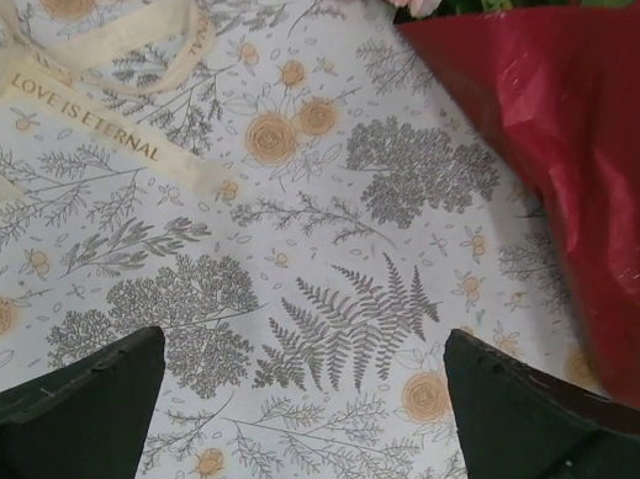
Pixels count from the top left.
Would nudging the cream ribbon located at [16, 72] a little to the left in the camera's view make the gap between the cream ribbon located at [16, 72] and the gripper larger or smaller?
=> Larger.
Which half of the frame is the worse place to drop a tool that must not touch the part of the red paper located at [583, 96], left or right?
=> Right.
